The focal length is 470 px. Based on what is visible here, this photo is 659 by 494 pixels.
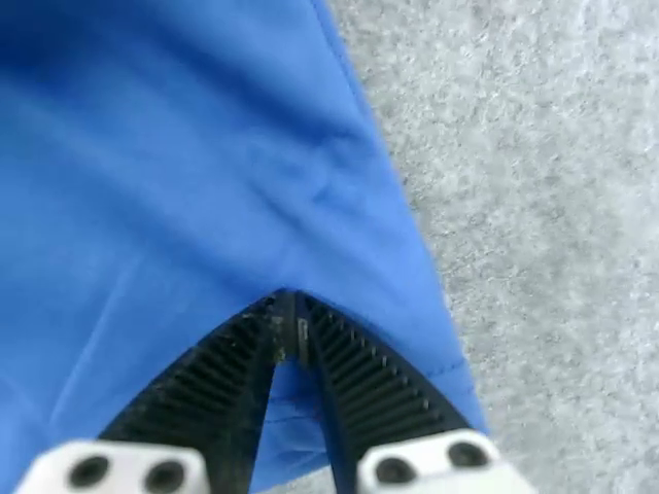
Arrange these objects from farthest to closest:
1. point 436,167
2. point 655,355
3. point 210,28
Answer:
1. point 655,355
2. point 436,167
3. point 210,28

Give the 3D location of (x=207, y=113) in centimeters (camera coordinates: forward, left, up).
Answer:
(11.6, 2.9, 3.1)

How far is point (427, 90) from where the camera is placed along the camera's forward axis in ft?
0.411

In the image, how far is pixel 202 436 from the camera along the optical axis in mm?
81

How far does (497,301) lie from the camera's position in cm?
14.8

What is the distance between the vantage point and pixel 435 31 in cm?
12.1

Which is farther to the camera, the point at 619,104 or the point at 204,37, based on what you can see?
the point at 619,104

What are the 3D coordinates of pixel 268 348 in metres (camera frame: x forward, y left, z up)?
(0.112, 0.013, -0.026)

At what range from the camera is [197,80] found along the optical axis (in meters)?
0.113

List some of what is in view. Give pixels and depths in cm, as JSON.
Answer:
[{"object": "blue fabric shirt", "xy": [185, 154], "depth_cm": 11.7}]

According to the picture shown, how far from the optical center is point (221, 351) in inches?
4.08

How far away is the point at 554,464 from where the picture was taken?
6.82 inches

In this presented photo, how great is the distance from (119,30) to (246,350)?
0.257 ft

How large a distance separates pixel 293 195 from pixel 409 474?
0.072m

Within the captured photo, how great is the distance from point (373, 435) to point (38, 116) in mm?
103

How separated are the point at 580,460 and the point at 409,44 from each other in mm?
160

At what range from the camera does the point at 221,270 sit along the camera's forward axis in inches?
4.96

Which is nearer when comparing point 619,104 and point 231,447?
point 231,447
